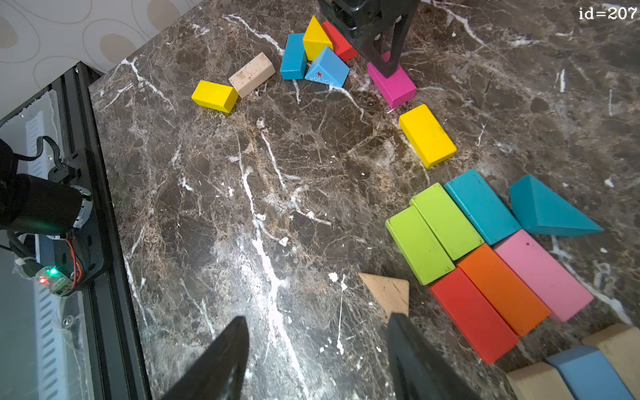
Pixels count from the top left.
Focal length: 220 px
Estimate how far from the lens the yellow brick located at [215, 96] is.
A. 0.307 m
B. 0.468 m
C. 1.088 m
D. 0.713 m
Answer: A. 0.307 m
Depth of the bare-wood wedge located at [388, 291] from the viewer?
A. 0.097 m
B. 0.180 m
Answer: B. 0.180 m
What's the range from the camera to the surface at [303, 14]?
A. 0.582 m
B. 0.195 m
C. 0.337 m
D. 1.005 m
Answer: C. 0.337 m
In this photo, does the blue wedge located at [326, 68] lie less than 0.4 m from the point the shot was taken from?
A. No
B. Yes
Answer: B. Yes
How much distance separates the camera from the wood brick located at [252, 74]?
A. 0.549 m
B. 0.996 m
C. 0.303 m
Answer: C. 0.303 m
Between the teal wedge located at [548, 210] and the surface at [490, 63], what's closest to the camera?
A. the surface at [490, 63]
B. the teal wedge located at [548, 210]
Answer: B. the teal wedge located at [548, 210]
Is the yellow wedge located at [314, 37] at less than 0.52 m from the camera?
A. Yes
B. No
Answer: A. Yes
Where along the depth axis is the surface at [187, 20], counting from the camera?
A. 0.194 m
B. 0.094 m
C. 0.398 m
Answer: C. 0.398 m
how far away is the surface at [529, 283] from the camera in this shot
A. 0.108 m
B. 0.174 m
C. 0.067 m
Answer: B. 0.174 m
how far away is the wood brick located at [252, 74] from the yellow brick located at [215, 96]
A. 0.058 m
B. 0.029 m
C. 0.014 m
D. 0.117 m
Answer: A. 0.058 m
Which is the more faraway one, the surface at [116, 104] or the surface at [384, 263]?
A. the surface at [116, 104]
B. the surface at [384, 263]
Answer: A. the surface at [116, 104]
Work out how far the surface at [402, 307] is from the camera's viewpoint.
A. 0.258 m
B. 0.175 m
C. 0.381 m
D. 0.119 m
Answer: B. 0.175 m
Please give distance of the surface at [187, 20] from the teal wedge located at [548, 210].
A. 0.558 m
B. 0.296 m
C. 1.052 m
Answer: A. 0.558 m
